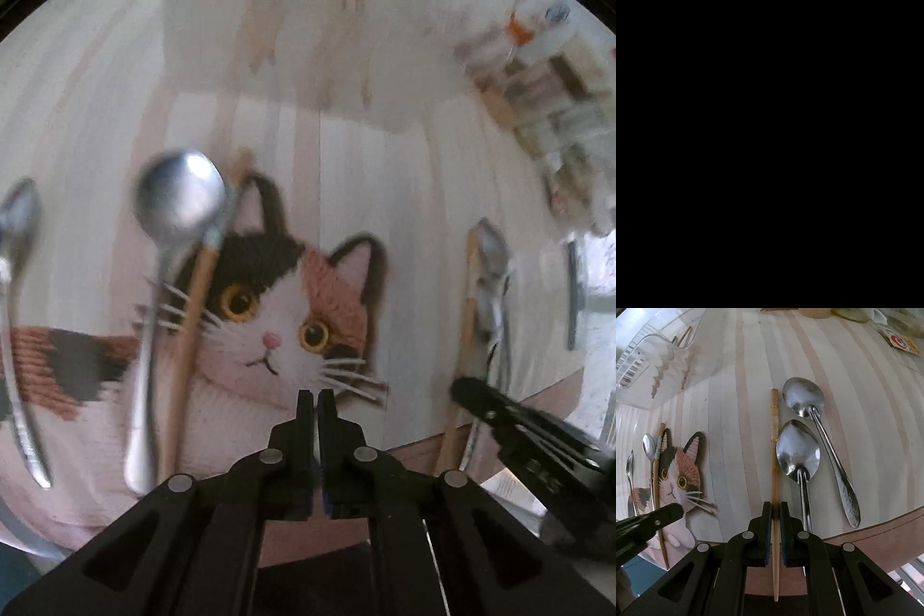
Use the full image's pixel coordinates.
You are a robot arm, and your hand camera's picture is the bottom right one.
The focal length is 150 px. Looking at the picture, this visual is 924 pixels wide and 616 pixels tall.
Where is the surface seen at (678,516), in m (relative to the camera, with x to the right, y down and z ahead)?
(-0.105, 0.061, 0.135)

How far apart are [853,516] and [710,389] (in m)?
0.205

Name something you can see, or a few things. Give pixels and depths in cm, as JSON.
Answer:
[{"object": "wooden chopstick", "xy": [774, 459], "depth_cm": 12.6}, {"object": "cat-print mat", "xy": [681, 474], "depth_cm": 15.0}, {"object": "striped bench", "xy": [859, 378], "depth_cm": 11.8}]

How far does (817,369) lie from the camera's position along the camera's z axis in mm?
128

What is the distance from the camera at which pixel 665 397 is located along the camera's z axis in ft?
0.568

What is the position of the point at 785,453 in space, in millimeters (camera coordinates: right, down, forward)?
(13, -7, 119)

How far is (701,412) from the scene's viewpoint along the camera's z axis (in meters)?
0.151

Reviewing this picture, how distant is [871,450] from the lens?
0.111 meters

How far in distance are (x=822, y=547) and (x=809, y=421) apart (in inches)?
4.04

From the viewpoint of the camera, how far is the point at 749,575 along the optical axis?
0.125m

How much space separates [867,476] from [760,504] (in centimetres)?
10.2

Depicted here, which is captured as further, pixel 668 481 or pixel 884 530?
pixel 668 481

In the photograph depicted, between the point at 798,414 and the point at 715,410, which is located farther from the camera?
the point at 715,410

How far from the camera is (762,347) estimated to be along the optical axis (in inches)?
5.67

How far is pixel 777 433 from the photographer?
0.421 ft

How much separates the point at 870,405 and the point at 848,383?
32 mm

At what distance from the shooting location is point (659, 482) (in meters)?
0.159
